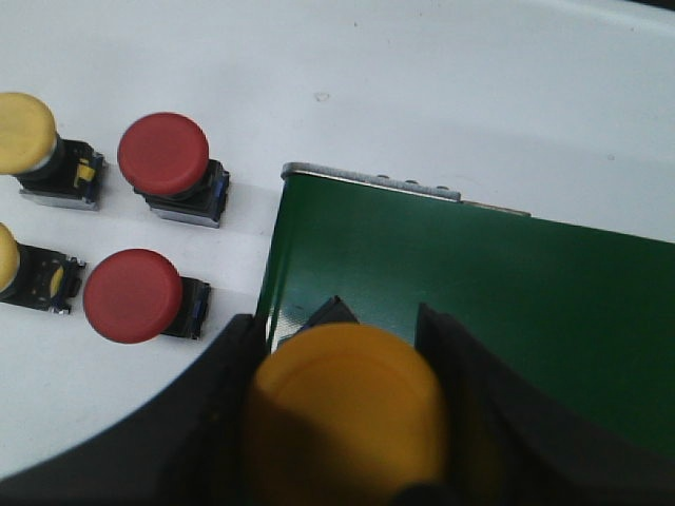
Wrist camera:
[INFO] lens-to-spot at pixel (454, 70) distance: 32.4 cm
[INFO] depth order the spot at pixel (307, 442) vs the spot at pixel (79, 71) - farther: The spot at pixel (79, 71)
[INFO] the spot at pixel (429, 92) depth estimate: 31.9 cm
